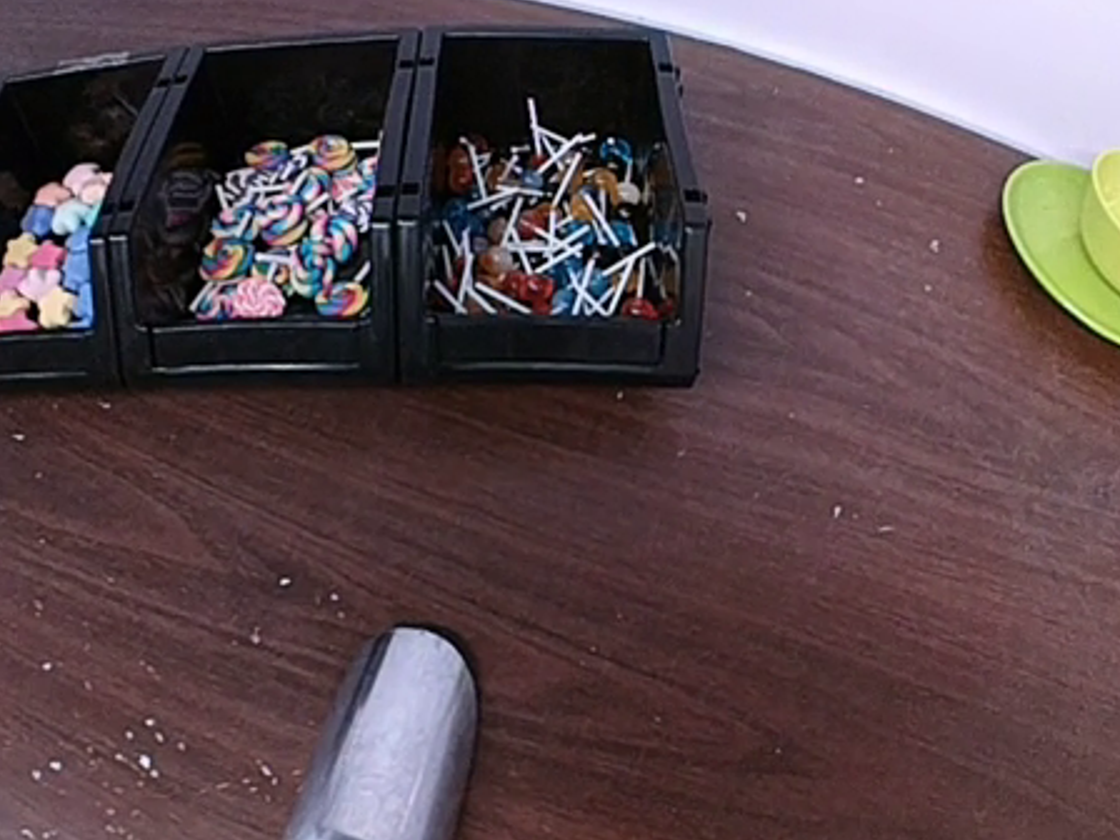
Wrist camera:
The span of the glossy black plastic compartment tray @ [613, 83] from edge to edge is 12.0 cm.
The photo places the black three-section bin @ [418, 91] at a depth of 34.7 cm.
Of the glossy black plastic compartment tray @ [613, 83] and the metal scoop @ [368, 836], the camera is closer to the metal scoop.
